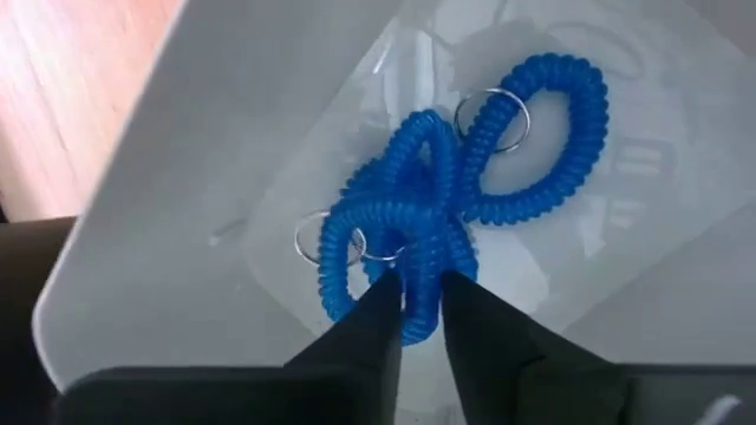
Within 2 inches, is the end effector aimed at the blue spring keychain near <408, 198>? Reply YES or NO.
YES.
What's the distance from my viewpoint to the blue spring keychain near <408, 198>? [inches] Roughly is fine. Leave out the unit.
4
